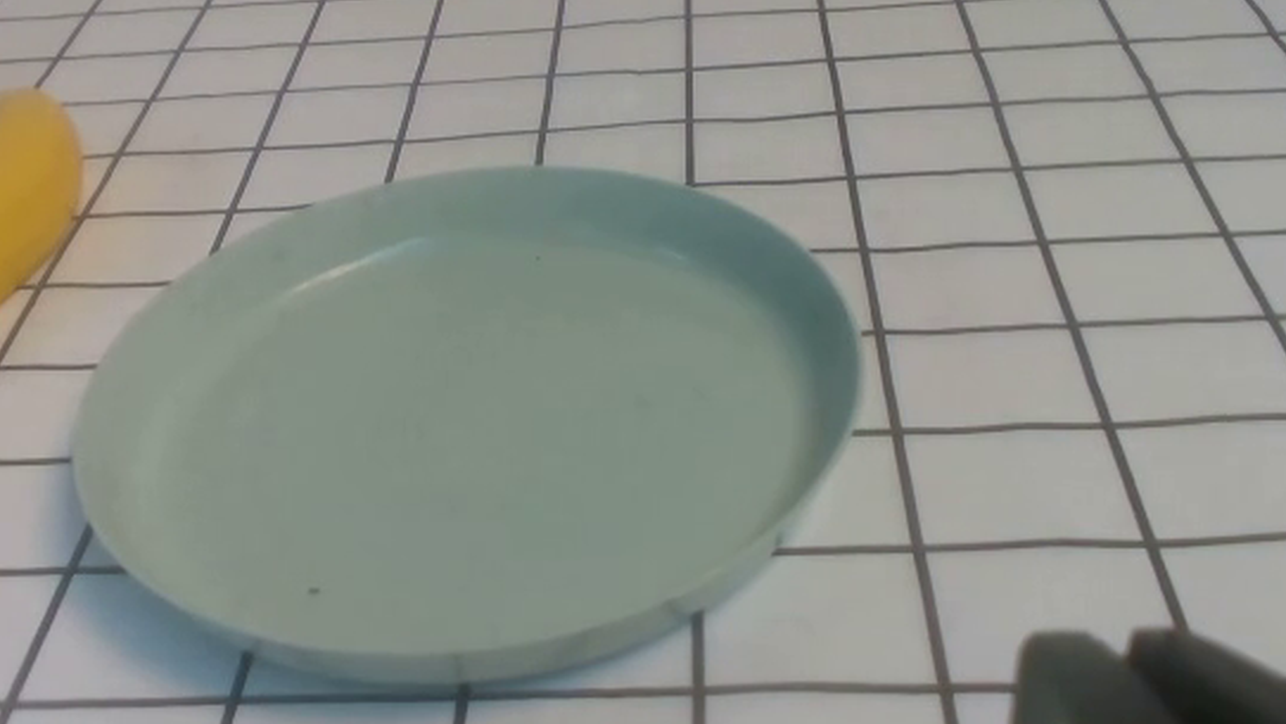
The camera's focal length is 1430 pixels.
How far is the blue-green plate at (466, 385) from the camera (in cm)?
34.2
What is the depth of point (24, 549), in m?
0.348
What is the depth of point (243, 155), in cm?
48.5
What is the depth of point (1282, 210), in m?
0.412
